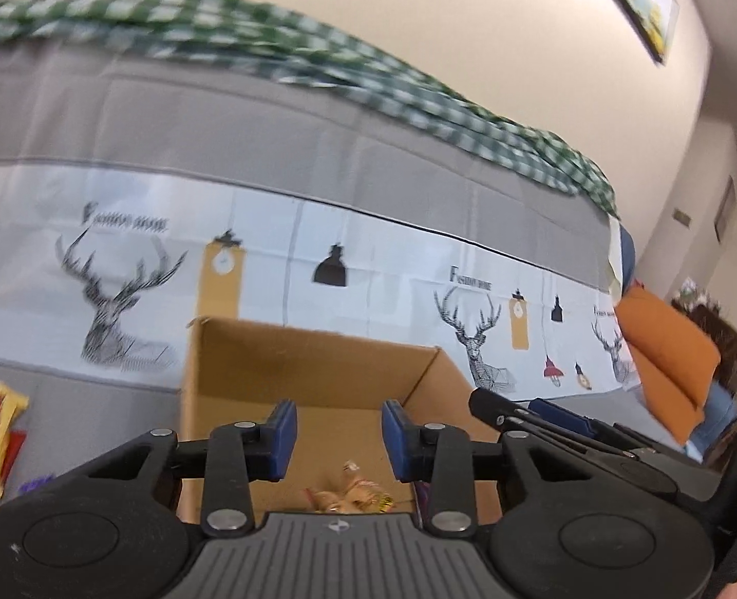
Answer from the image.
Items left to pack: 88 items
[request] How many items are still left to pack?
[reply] 88 items
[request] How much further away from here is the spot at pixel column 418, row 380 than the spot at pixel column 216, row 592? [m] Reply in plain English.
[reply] That's about 0.425 metres.
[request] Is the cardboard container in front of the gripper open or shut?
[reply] It is open, with its inside showing.
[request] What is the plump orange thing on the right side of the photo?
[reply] It looks like an orange cushion or a pair of stacked cushions.
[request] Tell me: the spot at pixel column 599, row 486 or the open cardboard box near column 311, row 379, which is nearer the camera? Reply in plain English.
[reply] The spot at pixel column 599, row 486 is closest.
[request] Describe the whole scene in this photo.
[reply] A dark gripper with two blue-grey fingertips faces a brown cardboard box holding a few small wrapped-looking items. Behind it is a grey surface with a white printed band showing stags, lamps and clocks, topped by green and white checked cloth. A cream wall and some orange cushions are visible further back.
